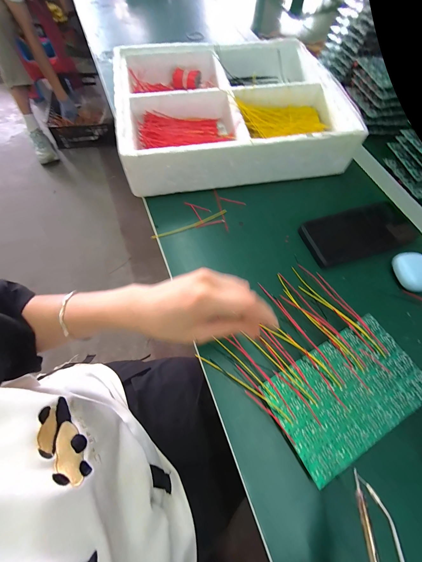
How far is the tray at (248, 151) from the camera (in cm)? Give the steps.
Edge pixels: (115, 133), (361, 115)
Physical size across the view: about 45.2 cm
Size in the image = sqrt((361 - 115)^2 + (133 - 115)^2) = 247 px
Focal length: about 250 px
Distance = focal length * physical size / size in the image = 250 * 45.2 / 247 = 45.7 cm
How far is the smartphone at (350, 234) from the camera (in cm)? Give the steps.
Edge pixels: (307, 247), (408, 220)
Physical size across the view: about 15.7 cm
Size in the image = sqrt((408 - 307)^2 + (247 - 220)^2) = 105 px
Distance = focal length * physical size / size in the image = 250 * 15.7 / 105 = 37.4 cm
